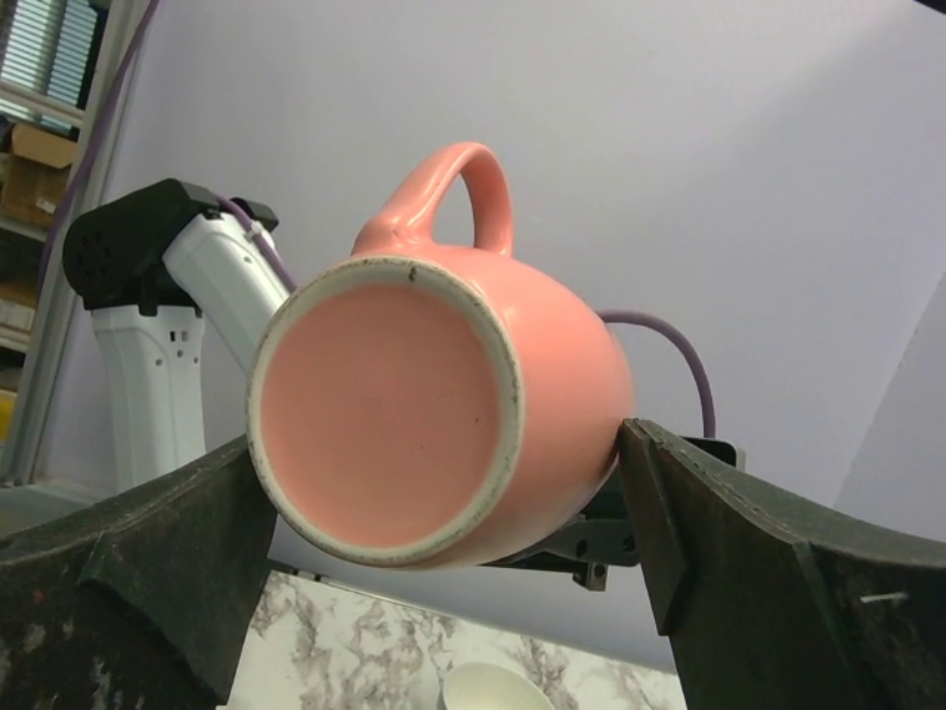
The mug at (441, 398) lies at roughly 104 millimetres from the camera.
